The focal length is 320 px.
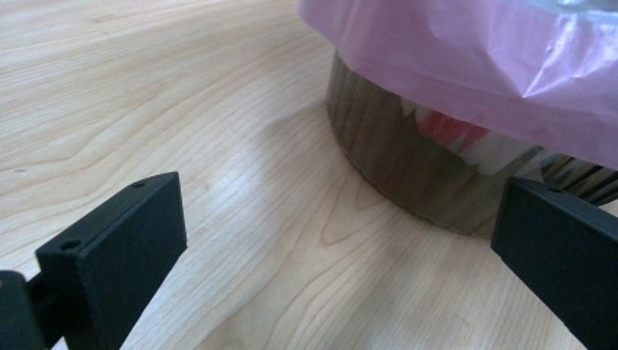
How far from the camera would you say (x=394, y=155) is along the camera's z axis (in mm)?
147

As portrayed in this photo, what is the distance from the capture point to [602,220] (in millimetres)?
66

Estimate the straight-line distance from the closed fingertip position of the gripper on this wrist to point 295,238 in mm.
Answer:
41

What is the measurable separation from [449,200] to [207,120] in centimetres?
13.3

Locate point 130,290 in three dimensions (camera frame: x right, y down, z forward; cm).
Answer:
(-3.8, 2.5, 6.8)

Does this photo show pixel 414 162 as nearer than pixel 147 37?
Yes

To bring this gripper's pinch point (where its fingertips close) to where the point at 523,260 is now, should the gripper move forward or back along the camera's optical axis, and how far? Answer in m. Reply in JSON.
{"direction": "back", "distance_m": 0.032}

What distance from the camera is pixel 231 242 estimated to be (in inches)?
5.38

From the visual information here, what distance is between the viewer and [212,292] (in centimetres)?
12.3

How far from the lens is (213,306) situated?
0.120m

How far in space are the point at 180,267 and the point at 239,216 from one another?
3.3 centimetres

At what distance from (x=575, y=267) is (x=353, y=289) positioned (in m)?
0.082

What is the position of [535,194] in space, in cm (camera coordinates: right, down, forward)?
(5.6, 0.5, 7.7)

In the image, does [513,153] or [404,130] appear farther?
[404,130]

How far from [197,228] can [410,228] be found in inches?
4.00

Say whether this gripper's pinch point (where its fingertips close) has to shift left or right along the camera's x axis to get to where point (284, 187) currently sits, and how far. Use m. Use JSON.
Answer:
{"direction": "left", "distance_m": 0.022}

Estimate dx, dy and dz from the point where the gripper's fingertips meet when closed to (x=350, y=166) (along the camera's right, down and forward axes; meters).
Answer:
(0.013, -0.011, 0.064)

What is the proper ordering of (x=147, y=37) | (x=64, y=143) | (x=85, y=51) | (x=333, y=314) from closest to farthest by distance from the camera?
(x=333, y=314)
(x=64, y=143)
(x=85, y=51)
(x=147, y=37)

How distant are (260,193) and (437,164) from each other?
3.25 inches

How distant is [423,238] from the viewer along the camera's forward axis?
6.13 inches

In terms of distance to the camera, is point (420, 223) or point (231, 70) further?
point (231, 70)

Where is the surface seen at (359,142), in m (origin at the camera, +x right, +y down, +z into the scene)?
(0.027, -0.017, 0.163)

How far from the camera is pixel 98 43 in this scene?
0.205 metres

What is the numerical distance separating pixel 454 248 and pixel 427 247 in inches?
0.56

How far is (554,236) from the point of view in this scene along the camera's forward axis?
72mm

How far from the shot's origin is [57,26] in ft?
0.680

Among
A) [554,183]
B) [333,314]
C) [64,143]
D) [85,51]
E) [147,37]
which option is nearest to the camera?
[554,183]
